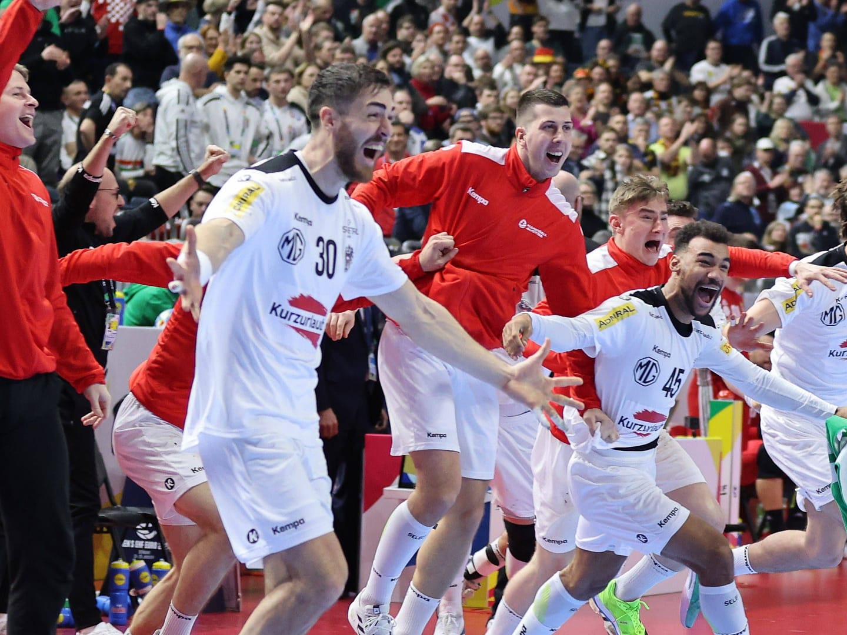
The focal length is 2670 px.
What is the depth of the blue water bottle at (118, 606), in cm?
1583.6
